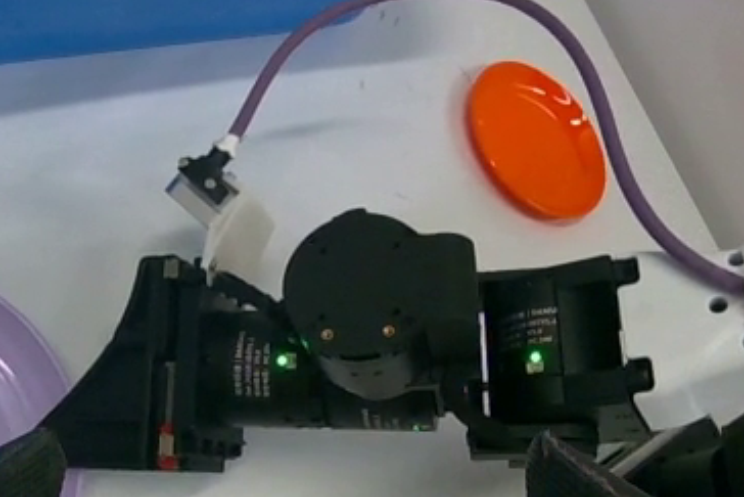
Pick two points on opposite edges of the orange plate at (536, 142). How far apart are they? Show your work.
Actual size ≈ 14.9 cm
Opposite edges: (476, 82), (598, 203)
Size in the image = √((598 - 476)² + (203 - 82)²) = 172 px
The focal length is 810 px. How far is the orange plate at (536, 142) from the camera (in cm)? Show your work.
Distance from the camera = focal length × actual size / size in the image = 810 × 14.9 / 172 = 70.2 cm
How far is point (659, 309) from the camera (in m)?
0.309
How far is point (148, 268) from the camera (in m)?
0.371
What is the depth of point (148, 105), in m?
0.512
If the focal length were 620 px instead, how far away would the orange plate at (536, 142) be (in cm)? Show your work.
Distance from the camera = focal length × actual size / size in the image = 620 × 14.9 / 172 = 53.7 cm
